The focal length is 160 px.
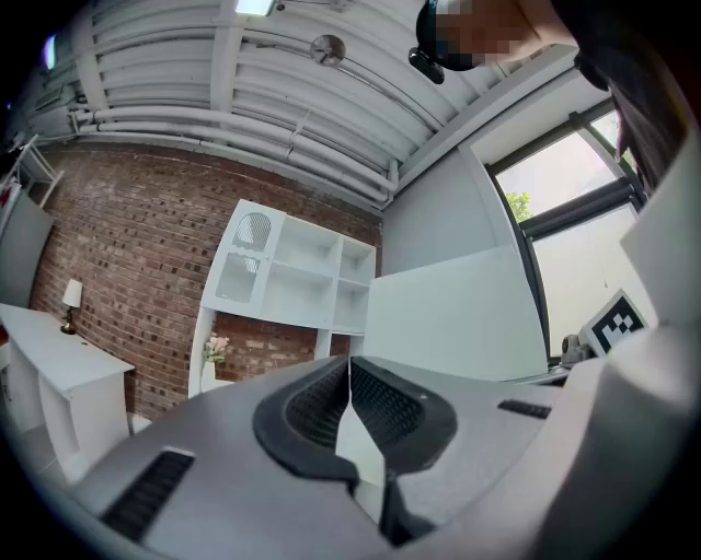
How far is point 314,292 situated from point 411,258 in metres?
0.907

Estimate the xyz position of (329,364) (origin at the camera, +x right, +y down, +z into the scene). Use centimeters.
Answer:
(-1.4, 5.5, 9.7)

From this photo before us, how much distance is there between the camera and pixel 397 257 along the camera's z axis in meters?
1.608

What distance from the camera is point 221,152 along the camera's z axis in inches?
42.66

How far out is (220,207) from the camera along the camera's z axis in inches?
41.78

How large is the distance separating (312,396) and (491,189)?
1.516m

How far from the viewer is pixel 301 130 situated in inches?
47.66

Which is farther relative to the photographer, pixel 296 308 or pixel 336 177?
pixel 336 177

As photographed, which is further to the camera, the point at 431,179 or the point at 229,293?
the point at 431,179

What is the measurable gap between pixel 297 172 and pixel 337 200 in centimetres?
51.2

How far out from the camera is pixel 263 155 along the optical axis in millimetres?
1177

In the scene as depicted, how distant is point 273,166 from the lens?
52.04 inches

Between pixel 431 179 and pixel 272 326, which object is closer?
pixel 272 326

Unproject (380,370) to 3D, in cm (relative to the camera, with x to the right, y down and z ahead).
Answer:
(1.7, 5.5, 8.9)

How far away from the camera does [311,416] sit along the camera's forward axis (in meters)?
0.066

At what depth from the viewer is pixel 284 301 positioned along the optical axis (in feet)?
3.512

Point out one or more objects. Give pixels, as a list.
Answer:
- board [455,312]

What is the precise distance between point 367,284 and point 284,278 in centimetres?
58.6
